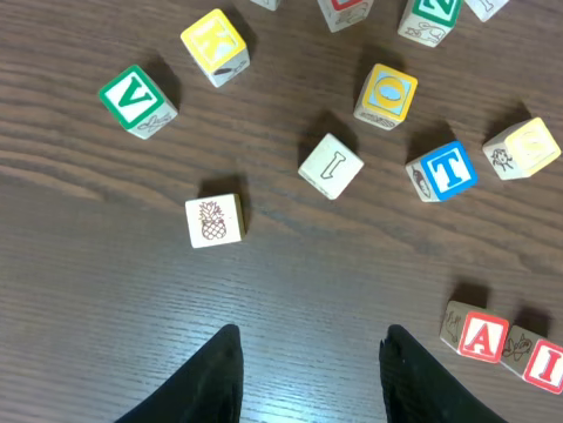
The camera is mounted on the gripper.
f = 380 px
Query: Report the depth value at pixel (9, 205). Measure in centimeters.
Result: It's 27.0 cm away.
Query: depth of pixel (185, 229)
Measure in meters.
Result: Around 0.269 m.
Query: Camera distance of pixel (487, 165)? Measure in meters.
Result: I'd say 0.268 m.
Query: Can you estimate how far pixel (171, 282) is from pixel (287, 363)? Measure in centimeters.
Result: 9.9 cm or so.
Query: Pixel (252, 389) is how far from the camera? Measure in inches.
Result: That's 10.6 in.
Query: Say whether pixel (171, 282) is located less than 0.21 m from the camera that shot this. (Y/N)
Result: N
